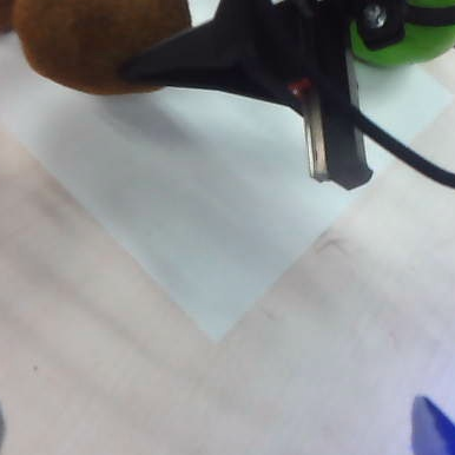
L/R offset from the fingertips to the kiwi @ (92, 8) (mm): 53 left
remaining stroke from the fingertips to the kiwi @ (92, 8) (mm): 143
EE vertical move in image to aim at the kiwi @ (92, 8): up
